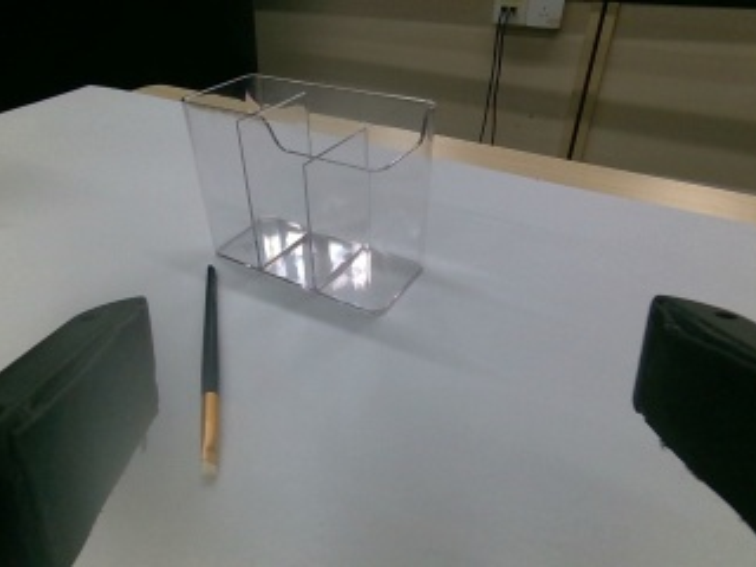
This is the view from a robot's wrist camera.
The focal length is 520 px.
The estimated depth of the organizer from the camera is 0.27 m.
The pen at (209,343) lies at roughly 0.26 m from the camera.
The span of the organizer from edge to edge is 0.13 m.
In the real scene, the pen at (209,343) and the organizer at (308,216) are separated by 0.08 m, point to point.
